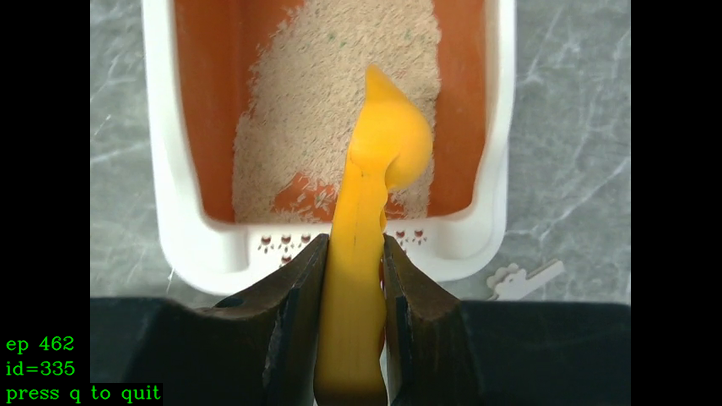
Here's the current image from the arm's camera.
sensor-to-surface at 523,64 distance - 16.0 inches
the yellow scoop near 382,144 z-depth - 6.6 inches
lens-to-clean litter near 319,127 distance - 14.3 inches
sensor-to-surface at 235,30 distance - 13.7 inches
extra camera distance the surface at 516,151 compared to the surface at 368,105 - 9.0 inches
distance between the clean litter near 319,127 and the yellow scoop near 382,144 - 8.3 inches
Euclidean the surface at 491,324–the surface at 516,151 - 16.7 inches
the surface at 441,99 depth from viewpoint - 14.2 inches
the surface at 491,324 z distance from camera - 1.3 inches
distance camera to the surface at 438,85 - 14.3 inches
